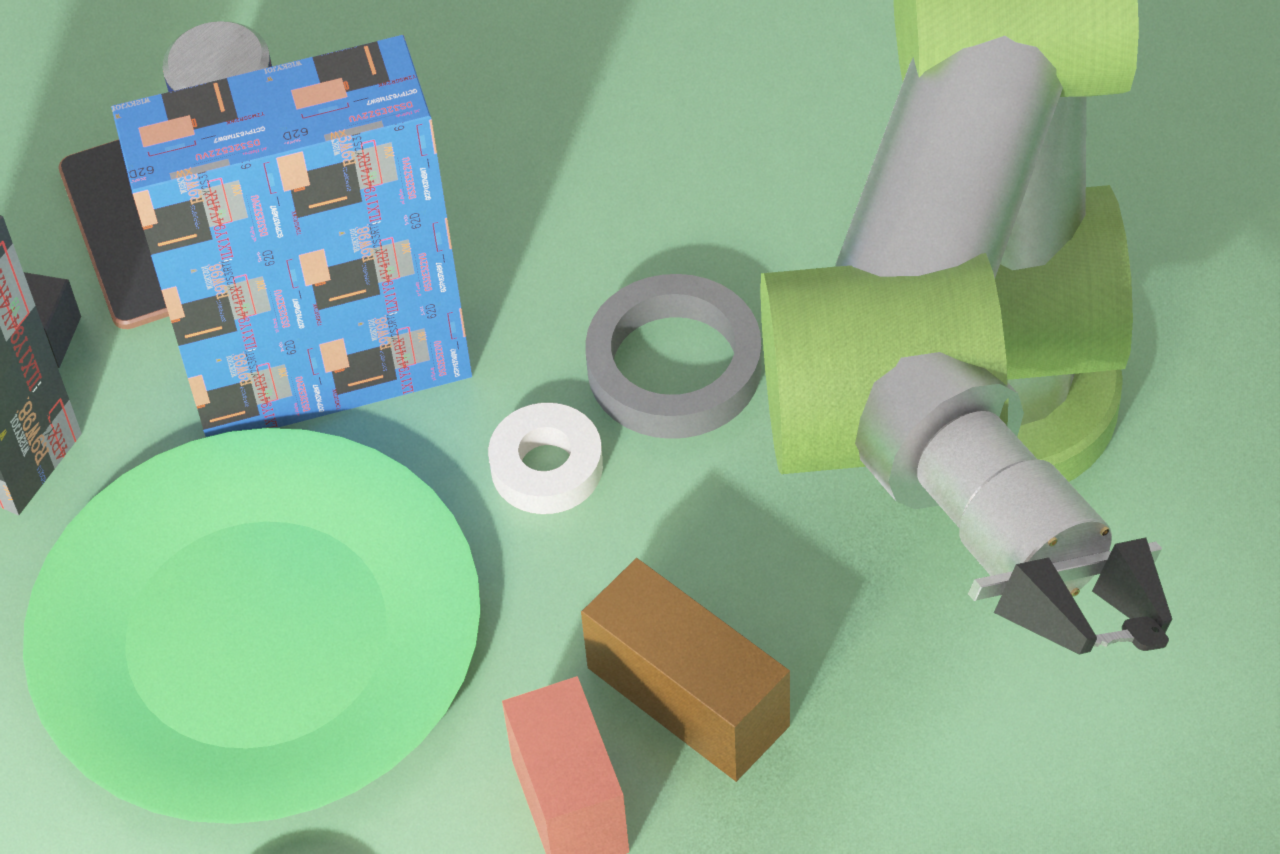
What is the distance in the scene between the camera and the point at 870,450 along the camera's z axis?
4.756 ft

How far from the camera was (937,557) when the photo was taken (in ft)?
5.483

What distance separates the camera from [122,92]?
1905mm

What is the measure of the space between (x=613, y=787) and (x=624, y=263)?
412mm

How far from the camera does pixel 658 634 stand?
1575 millimetres

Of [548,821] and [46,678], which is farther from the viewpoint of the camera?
[46,678]

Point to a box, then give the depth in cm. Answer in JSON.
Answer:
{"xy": [299, 236], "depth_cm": 160.6}

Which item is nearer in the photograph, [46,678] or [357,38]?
[46,678]

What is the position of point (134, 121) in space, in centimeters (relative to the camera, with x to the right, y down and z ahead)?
(-27.7, -16.7, 156.5)

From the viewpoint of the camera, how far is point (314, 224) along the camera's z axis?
1.602m

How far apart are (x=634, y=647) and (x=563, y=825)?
111mm

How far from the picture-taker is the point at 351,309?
65.82 inches

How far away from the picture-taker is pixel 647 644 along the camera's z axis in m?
1.572

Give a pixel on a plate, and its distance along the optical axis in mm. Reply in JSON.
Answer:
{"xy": [251, 625], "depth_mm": 1660}

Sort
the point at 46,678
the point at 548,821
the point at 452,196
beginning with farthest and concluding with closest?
1. the point at 452,196
2. the point at 46,678
3. the point at 548,821

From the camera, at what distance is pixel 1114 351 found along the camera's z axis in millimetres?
1603

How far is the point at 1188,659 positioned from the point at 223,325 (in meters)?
0.586

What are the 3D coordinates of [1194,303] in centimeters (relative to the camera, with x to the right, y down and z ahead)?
(34.3, -7.6, 176.8)

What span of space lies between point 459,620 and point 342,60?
325 millimetres
